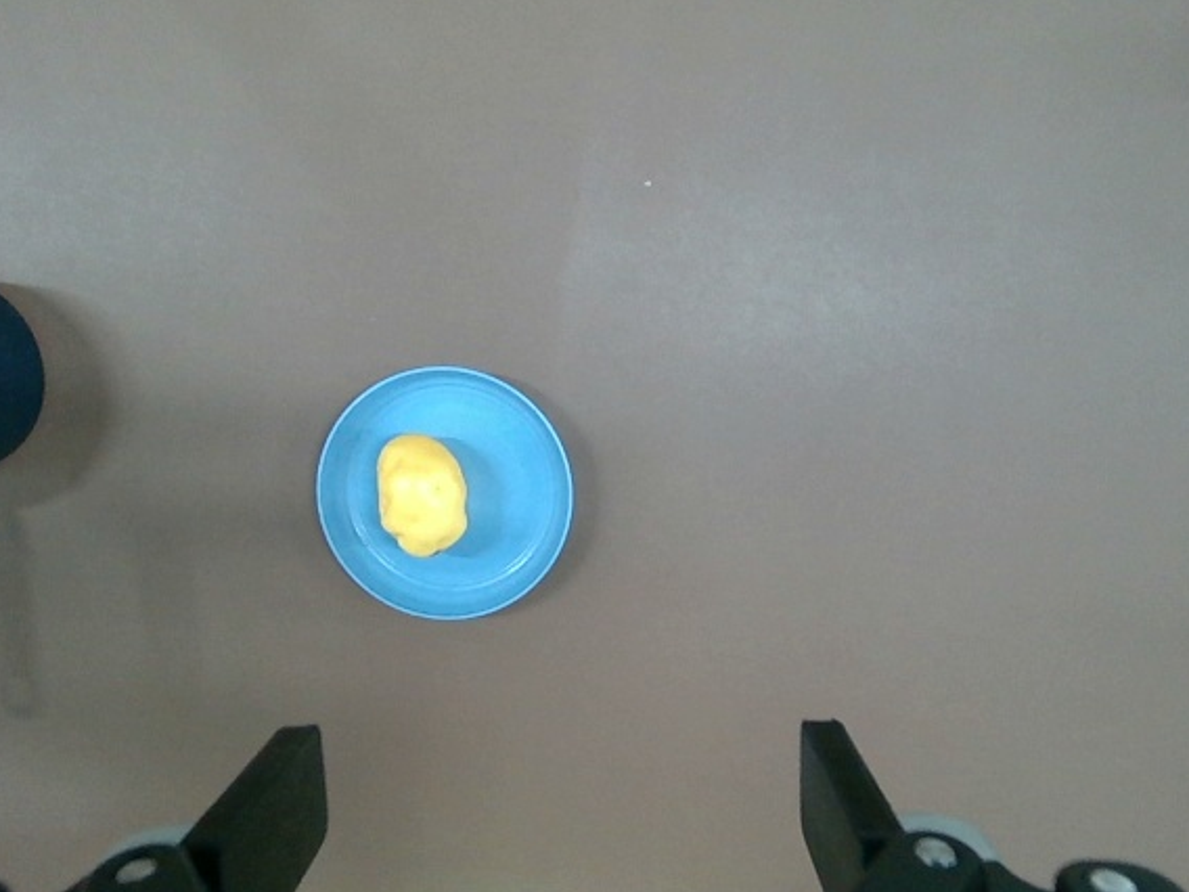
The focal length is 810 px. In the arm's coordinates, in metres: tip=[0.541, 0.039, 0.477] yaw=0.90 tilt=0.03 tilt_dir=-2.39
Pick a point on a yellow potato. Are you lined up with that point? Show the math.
Yellow potato: pixel (423, 486)
Going straight down, the gripper lands at: (615, 451)
Offset right in the picture ≈ -0.138 m
Offset up in the picture ≈ -0.016 m
Picture right, in the arm's axes = (cos(yaw), sin(yaw)) = (cos(0.90), sin(0.90)) = (0.622, 0.783)
Picture up, in the arm's axes = (-sin(yaw), cos(yaw)) = (-0.783, 0.622)
Move = offset right · picture right + offset up · picture up = -0.138 · (0.622, 0.783) + (-0.016) · (-0.783, 0.622) = (-0.073, -0.118) m
Goal = tip + move = (0.541, 0.039) + (-0.073, -0.118) = (0.468, -0.079) m
Distance to move = √((-0.073)² + (-0.118)²) = 0.139 m
Lined up (within 0.02 m)? 0.139 ≥ 0.02, so no
